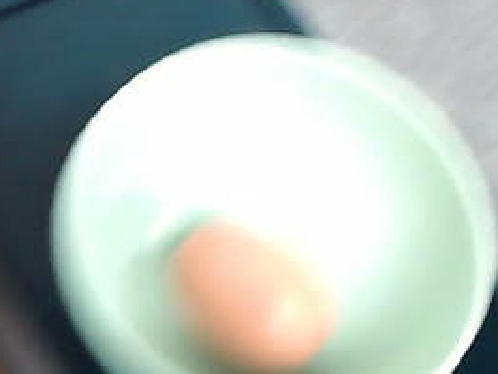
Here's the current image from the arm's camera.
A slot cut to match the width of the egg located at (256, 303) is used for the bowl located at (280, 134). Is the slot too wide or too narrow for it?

Too narrow.

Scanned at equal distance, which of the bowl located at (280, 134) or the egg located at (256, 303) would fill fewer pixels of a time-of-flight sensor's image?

The egg.

